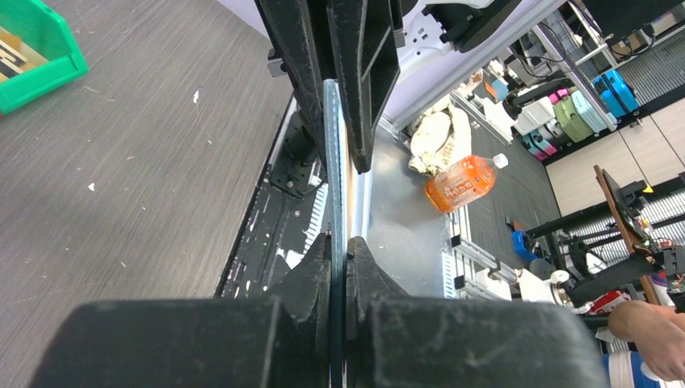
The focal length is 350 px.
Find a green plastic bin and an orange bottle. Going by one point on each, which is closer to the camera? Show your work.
Green plastic bin: pixel (29, 19), depth ≈ 42.3 cm
Orange bottle: pixel (462, 183), depth ≈ 83.2 cm
Depths: 42.3 < 83.2
Closer: green plastic bin
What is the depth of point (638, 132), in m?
4.125
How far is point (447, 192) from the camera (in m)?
0.866
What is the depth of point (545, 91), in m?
1.272
